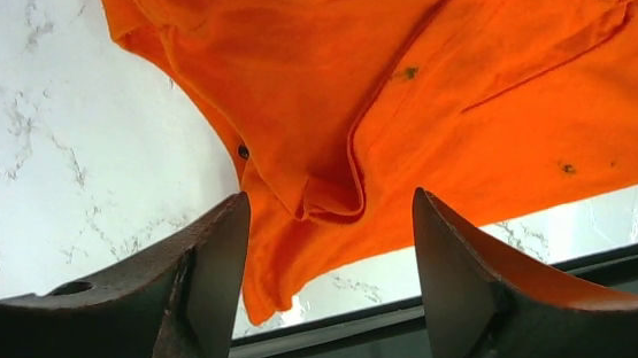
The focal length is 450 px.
> Determine whether the gripper is lined up with the bright orange cotton t-shirt near [471, 36] to a tolerance of 50 millimetres. Write 1 for yes and 0 for no.
0
> How far forward of the tool tip is the bright orange cotton t-shirt near [471, 36], along the tool axis? (in mm)
88 millimetres
